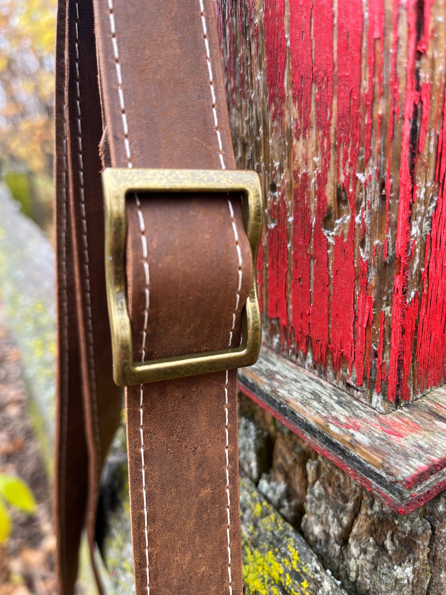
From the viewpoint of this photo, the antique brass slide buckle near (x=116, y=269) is 16.2 centimeters away.
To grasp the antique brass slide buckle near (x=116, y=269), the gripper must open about 4.5 centimeters.
